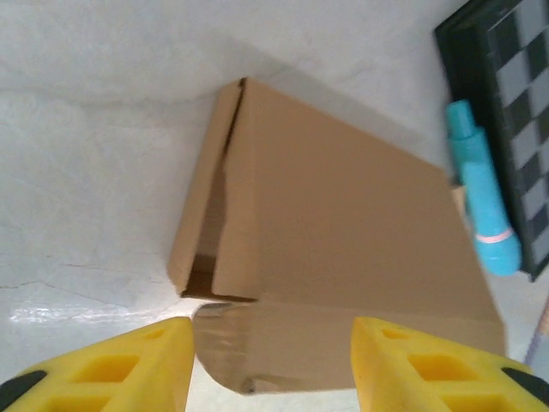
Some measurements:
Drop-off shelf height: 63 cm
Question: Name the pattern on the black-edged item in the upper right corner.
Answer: A checkered pattern

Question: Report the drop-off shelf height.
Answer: 63 cm

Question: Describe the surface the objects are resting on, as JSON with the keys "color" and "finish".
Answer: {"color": "light grey", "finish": "mostly smooth, with faint marks"}

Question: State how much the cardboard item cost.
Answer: The photo can't show what the cardboard item cost, so I can't tell.

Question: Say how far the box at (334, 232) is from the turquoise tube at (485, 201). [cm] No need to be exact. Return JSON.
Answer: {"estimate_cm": 28}

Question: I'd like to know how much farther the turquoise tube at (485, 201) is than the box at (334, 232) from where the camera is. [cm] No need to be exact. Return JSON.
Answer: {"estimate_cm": 18}

